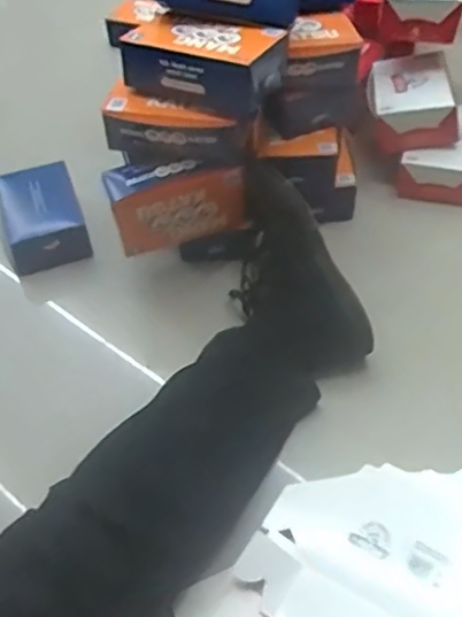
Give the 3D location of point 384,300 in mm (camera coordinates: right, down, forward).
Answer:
(206, -11, 958)

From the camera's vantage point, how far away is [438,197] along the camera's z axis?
1.064 meters

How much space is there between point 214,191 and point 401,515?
442mm

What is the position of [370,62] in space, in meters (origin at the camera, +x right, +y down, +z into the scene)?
(0.229, -0.403, 1.155)

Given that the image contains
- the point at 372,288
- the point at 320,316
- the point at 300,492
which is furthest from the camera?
the point at 372,288

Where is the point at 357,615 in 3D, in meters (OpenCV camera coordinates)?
(0.116, 0.281, 0.660)

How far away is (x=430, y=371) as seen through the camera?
86.5 centimetres

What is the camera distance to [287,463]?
0.777 m

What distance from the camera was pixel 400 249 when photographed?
1.032 metres

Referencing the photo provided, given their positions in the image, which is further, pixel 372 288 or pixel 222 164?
pixel 372 288

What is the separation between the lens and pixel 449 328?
3.027ft

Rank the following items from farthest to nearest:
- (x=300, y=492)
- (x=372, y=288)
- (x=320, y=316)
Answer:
(x=372, y=288) > (x=320, y=316) > (x=300, y=492)

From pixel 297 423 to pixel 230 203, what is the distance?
30.4 cm

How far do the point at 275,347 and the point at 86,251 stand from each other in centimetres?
34.1

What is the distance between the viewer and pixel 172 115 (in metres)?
0.859

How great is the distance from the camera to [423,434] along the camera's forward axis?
2.645ft

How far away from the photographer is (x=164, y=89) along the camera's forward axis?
0.843m

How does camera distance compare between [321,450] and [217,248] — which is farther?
[217,248]

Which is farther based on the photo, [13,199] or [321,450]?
[13,199]

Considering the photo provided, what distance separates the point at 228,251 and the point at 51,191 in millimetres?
281

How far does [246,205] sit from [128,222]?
0.157 metres

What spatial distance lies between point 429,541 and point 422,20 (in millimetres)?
729

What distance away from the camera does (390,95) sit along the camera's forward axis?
3.496 feet
